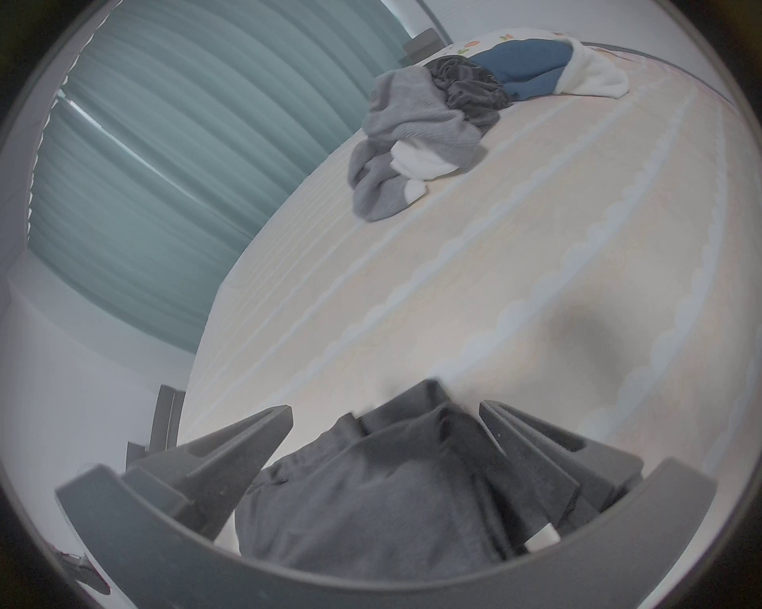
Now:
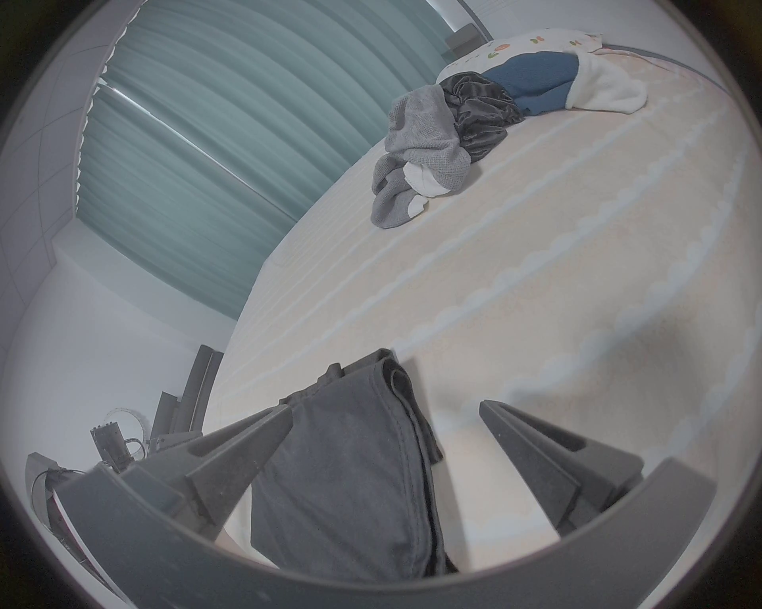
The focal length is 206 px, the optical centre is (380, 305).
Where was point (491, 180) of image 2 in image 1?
[502, 156]
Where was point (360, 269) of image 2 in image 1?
[348, 272]
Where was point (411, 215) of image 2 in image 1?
[409, 200]
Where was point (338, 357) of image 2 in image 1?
[342, 398]
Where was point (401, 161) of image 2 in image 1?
[385, 144]
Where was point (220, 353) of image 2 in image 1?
[182, 392]
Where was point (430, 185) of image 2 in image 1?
[429, 165]
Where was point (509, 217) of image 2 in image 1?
[546, 189]
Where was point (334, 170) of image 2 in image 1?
[290, 182]
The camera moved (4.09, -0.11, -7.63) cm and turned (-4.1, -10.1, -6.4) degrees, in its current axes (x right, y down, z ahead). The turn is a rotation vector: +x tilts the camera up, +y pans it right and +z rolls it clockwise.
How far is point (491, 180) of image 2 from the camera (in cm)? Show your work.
Match in image 1: (502, 156)
Lens distortion: too large to triangulate
Depth ~ 20.9 cm
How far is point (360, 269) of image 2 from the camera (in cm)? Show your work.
Match in image 1: (348, 272)
Lens distortion: small
Without the rotation = (348, 272) rotated by (4.1, 10.1, 6.4) degrees = (389, 256)
Disparity in x = 389 - 360 = 29 px
Pixels from centre = 389 - 380 = 9 px
Depth = (focal length * move right - pixels from centre * move ahead) / disparity = (206 * 4.09 - 9 * (-7.63)) / 29 = (842.54 - (-68.67)) / 29 = 911.21 / 29 = 31.4 cm
